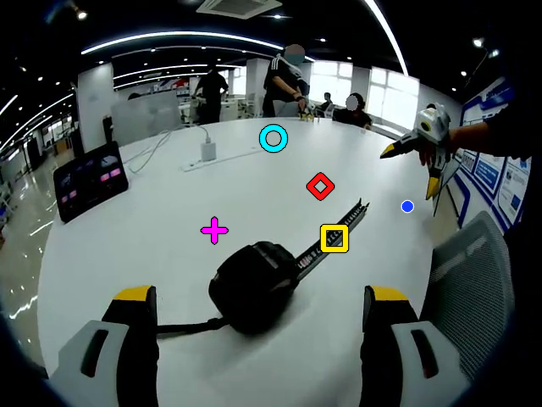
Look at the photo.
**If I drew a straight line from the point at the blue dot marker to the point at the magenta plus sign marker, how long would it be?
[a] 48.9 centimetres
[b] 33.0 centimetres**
[a]

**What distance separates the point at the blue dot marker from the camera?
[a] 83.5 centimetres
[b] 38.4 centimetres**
[b]

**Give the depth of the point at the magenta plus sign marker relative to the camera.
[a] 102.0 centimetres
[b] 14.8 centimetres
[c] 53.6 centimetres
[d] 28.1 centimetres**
[d]

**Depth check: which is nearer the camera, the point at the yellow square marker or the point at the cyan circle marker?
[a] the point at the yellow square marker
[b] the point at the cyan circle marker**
[a]

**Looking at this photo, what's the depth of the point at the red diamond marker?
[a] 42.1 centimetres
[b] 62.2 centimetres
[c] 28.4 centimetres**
[a]

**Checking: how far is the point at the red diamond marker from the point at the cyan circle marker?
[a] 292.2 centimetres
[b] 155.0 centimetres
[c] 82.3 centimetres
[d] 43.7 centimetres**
[d]

